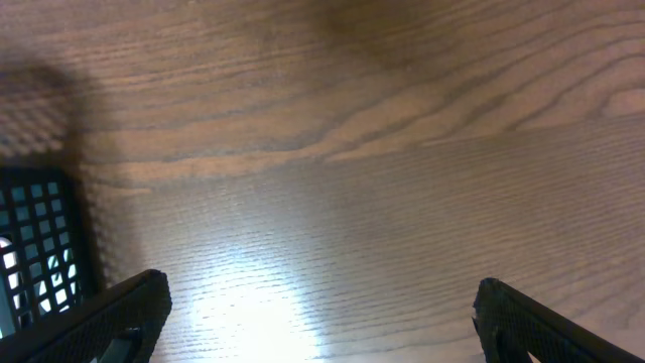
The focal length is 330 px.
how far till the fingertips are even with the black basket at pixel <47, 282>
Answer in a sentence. Along the tool axis, the black basket at pixel <47, 282> sits beyond the tool tip by 0.095 metres.
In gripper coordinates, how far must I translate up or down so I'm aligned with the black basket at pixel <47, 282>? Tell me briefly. Move the gripper 0.081 metres down.
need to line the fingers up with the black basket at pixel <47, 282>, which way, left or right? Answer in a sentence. The black basket at pixel <47, 282> lies to the gripper's left.
